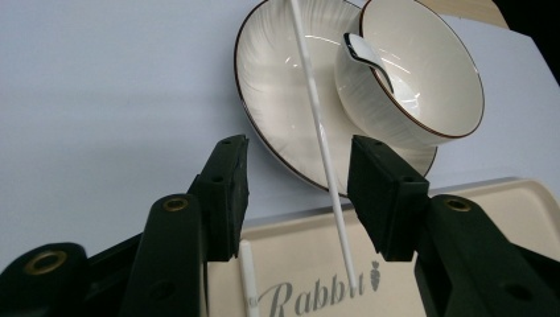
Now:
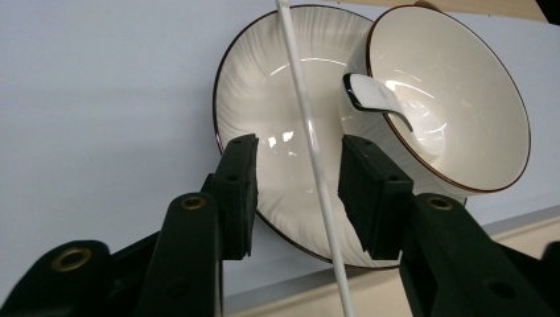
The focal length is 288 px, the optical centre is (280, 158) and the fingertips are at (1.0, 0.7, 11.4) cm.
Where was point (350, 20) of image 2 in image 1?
[344, 7]
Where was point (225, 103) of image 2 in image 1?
[243, 64]
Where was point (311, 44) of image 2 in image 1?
[311, 25]
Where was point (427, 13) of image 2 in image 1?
[406, 1]
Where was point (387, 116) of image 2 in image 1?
[374, 72]
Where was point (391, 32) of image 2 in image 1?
[378, 15]
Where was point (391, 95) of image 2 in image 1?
[378, 55]
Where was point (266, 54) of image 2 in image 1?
[274, 30]
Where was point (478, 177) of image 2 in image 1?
[446, 128]
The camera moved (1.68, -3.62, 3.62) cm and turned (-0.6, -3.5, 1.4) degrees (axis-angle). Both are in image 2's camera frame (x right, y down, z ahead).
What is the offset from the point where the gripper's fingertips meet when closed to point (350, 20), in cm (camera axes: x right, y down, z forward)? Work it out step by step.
Match in image 1: (344, 7)
Lens distortion: small
Corrected for the turn = (344, 7) rotated by (0.6, 3.5, -1.4) degrees = (359, -1)
Disparity in y = -1 − 20 = -21 px
Pixels from centre = -1 − 158 = -159 px
Depth = (focal length × move down − pixels from centre × move ahead) / disparity = (288 × (-3.62) − (-159) × 3.62) / (-21) = (-1042.56 − (-575.58)) / (-21) = -466.98 / (-21) = 22.2 cm
Right of the camera ≈ 5.5 cm
Down from the camera ≈ -10.7 cm
Offset = (right, down, depth) − fingertips = (5.5, -10.7, 22.2) − (1.0, 0.7, 11.4) = (4.5, -11.4, 10.8) cm
Between the fingers? no
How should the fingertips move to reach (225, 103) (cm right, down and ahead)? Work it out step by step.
Match in image 1: (243, 64)
Lens distortion: small
Corrected for the turn = (243, 64) rotated by (0.6, 3.5, -1.4) degrees = (258, 62)
Disparity in y = 62 − 103 = -41 px
Pixels from centre = 62 − 158 = -96 px
Depth = (focal length × move down − pixels from centre × move ahead) / disparity = (288 × (-3.62) − (-96) × 3.62) / (-41) = (-1042.56 − (-347.52)) / (-41) = -695.04 / (-41) = 17.0 cm
Right of the camera = (x − centre x) × depth / focal length = (225 − 280) × 17.0 / 288 = -3.2 cm
Down from the camera = (y − centre y) × depth / focal length = (103 − 158) × 17.0 / 288 = -3.2 cm
Offset = (right, down, depth) − fingertips = (-3.2, -3.2, 17.0) − (1.0, 0.7, 11.4) = (-4.2, -3.9, 5.6) cm
Between the fingers? no
